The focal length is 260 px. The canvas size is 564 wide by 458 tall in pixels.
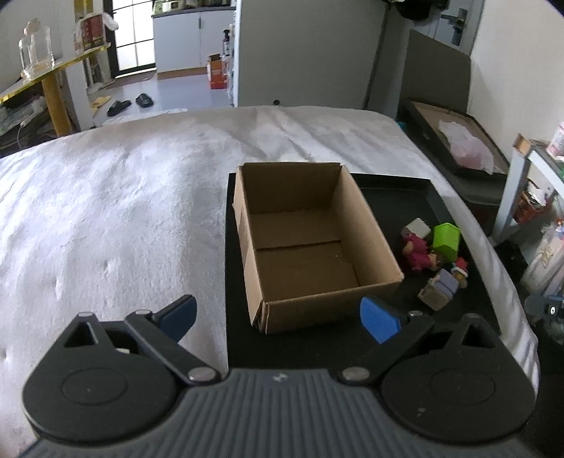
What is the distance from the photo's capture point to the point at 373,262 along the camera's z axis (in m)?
0.306

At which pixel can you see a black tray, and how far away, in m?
[416, 197], 0.491 m

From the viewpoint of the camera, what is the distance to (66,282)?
30.4 centimetres

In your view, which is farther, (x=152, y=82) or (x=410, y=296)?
(x=152, y=82)

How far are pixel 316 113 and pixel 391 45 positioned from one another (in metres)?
1.176

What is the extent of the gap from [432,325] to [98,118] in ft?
7.886

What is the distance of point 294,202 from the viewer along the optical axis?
393 mm

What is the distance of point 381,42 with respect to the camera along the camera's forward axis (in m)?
1.312

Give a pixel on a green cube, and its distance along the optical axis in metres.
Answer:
(446,241), 0.367 metres

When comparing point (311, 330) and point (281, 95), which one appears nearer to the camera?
point (311, 330)

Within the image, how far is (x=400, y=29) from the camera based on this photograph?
109.7 centimetres

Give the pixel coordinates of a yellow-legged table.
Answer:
(53,78)

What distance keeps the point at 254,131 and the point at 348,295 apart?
51.4 centimetres

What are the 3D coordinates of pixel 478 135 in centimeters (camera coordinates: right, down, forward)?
(80.1, -39.3, 76.7)

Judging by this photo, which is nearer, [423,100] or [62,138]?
[62,138]

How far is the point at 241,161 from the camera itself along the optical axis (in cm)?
52.7

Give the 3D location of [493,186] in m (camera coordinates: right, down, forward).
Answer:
(0.671, -0.148, 0.604)

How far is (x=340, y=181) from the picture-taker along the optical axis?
0.374 m

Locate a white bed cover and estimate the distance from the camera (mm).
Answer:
[116, 211], 406 mm

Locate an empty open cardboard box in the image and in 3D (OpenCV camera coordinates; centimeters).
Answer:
(303, 247), at (3.6, 2.0, 37.5)

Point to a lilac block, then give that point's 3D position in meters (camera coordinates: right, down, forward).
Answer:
[439,288], at (0.228, 0.077, 0.315)

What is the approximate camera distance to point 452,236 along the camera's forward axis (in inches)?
14.64

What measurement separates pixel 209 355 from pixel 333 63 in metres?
1.770
